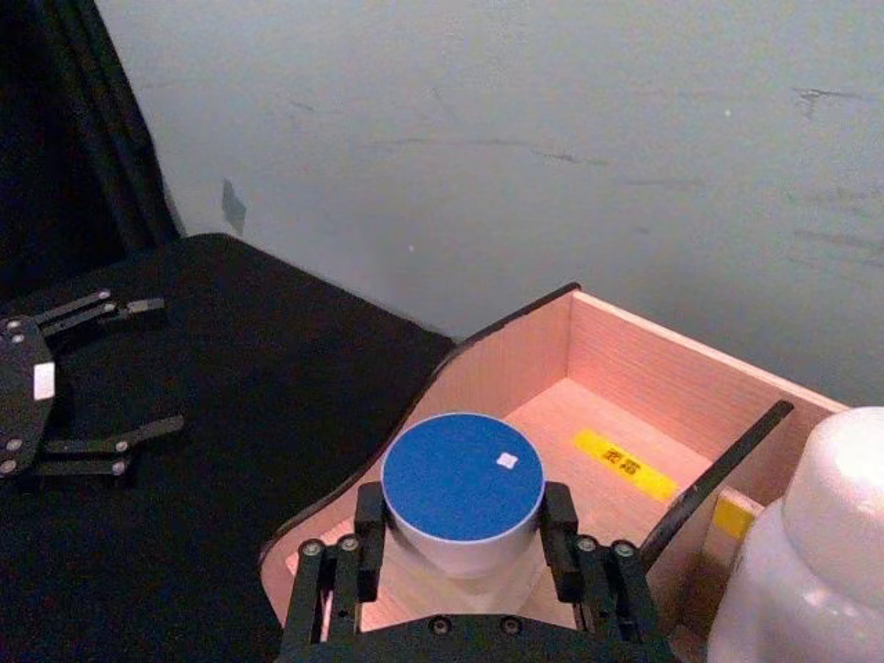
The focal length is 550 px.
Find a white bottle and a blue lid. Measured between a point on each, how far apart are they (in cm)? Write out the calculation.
White bottle: at (803, 601), depth ≈ 11.5 cm
Blue lid: at (462, 475), depth ≈ 15.4 cm
Gap across the image ≈ 7.3 cm
Depth gap = 15.4 - 11.5 = 3.9 cm
Straight-line distance = √(gap across the image² + depth gap²) = √(7.3² + 3.9²) = 8.3 cm
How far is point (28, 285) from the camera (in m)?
0.78
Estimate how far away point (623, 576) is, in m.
0.13
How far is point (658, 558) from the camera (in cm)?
16.4
